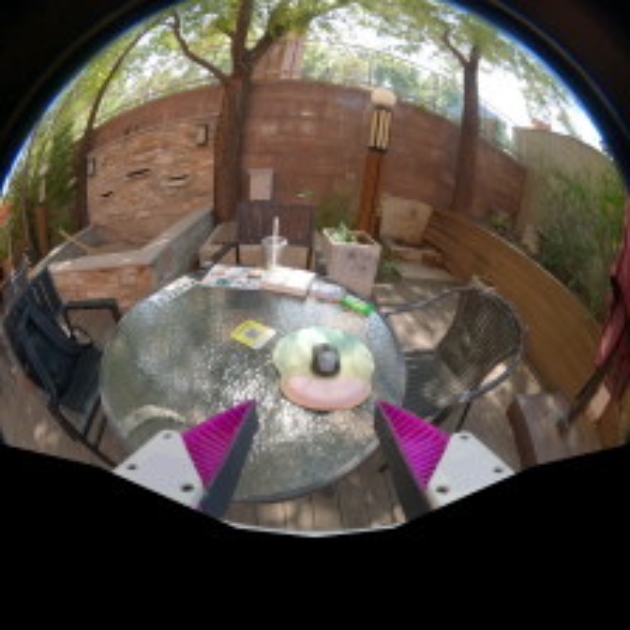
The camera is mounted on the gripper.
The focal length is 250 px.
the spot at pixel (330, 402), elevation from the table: 0.015 m.
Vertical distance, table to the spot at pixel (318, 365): 0.028 m.
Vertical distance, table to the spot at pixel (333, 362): 0.034 m.
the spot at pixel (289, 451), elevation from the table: 0.000 m.
